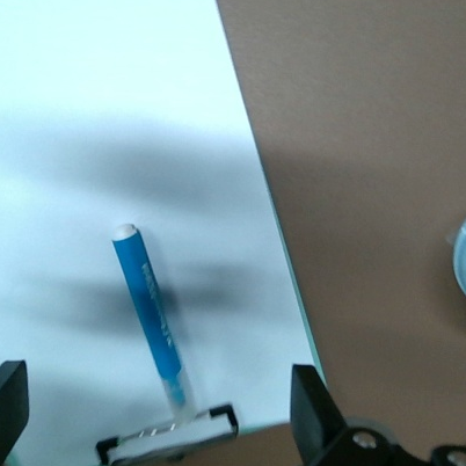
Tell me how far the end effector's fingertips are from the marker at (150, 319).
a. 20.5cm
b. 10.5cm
b
